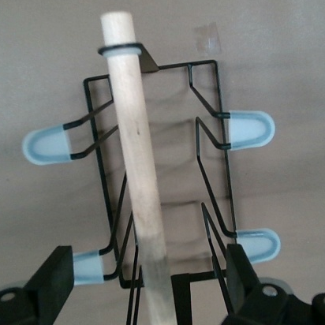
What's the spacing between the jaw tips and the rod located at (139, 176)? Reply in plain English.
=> Roughly 51 mm.
